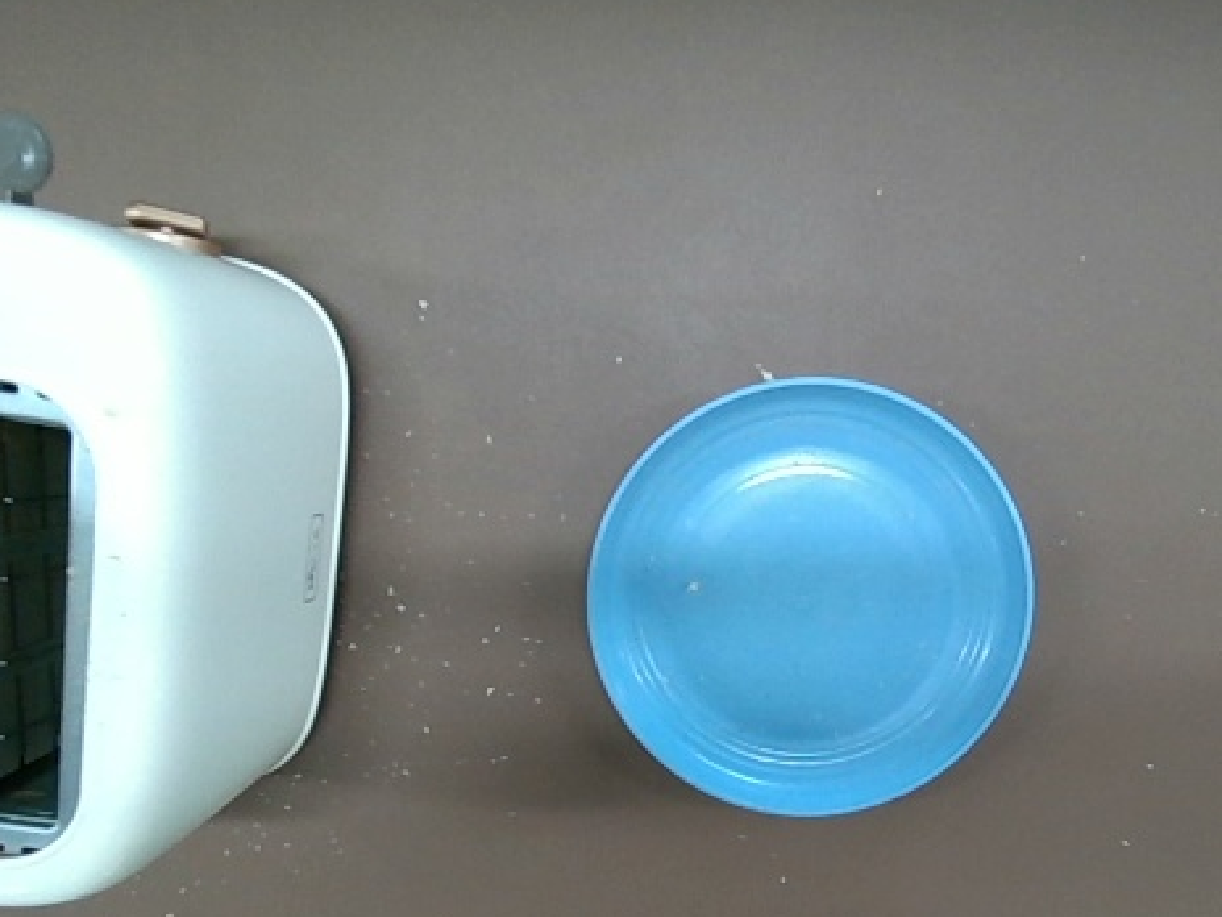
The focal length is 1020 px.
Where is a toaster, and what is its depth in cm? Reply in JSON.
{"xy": [122, 391], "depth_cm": 29.6}
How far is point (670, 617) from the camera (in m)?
0.472
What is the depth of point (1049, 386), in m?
0.465
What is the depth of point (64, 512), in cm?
35.4
